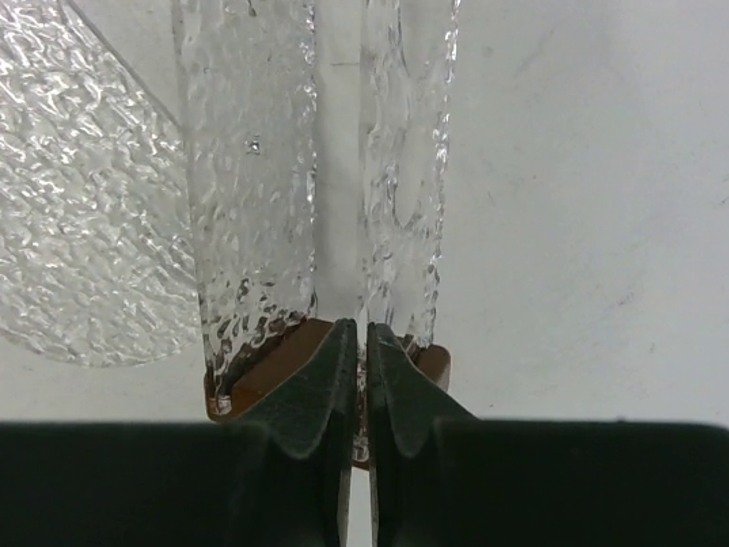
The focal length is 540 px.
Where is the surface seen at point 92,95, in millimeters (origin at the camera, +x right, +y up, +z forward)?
(-100, 66, 196)

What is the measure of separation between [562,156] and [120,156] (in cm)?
20.0

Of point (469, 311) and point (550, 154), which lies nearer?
point (550, 154)

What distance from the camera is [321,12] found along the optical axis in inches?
7.94

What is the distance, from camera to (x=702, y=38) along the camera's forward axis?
24.6 cm

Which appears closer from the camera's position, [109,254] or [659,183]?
[109,254]

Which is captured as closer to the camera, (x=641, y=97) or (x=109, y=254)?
(x=109, y=254)

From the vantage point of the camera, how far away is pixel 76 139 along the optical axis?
7.97 inches

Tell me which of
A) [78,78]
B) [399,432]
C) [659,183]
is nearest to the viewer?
[399,432]

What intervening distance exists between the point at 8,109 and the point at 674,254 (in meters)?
0.337

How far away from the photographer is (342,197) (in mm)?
242

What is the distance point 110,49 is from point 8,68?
0.114 ft

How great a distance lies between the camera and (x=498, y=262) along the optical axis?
0.926ft

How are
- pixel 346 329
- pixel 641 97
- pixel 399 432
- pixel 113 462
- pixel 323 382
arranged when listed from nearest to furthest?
pixel 113 462 → pixel 399 432 → pixel 323 382 → pixel 346 329 → pixel 641 97

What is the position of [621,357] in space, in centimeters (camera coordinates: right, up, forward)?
(16.7, -5.5, 34.5)

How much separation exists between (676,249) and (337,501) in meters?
0.296

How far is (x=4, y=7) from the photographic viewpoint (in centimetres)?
17.7

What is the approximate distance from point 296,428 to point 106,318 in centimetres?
19.8

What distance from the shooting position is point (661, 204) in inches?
11.42

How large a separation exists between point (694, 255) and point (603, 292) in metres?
0.061

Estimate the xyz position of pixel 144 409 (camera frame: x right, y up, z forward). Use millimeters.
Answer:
(-112, -69, 272)

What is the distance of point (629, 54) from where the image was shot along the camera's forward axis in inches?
9.49

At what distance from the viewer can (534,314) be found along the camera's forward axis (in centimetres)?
30.7
